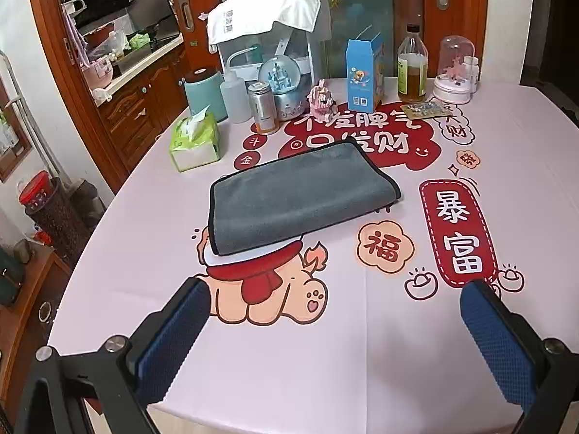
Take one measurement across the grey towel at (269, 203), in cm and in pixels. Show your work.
Physical size ≈ 29.3 cm
Edges: (209, 222), (378, 169)
Apparent size = √((378 − 209)² + (222 − 169)²) = 177 px
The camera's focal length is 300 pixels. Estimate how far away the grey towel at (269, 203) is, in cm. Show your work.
Depth = focal length × physical size / apparent size = 300 × 29.3 / 177 = 49.7 cm
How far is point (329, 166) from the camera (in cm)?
53.7
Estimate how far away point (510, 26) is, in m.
0.69
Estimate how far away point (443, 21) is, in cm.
73.0
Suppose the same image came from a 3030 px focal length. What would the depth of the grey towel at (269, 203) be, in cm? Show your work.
Depth = focal length × physical size / apparent size = 3030 × 29.3 / 177 = 501.6 cm
